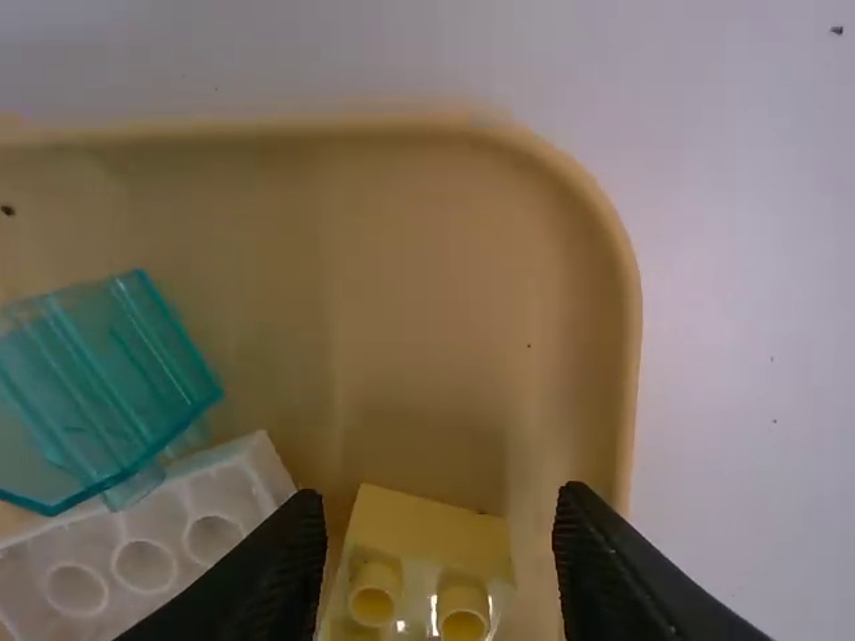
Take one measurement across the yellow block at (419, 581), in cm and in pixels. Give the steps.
True size ≈ 3.0 cm
Edges: (341, 561), (506, 603)
Size in the image = √((506 - 341)² + (603 - 561)²) = 170 px
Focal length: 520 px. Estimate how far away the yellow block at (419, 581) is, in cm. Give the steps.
Distance = focal length · true size / size in the image = 520 · 3.0 / 170 = 9.2 cm
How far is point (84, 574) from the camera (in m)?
0.106
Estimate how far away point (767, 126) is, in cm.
9.1
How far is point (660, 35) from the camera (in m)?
0.088
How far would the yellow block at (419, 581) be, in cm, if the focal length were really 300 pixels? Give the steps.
Distance = focal length · true size / size in the image = 300 · 3.0 / 170 = 5.3 cm
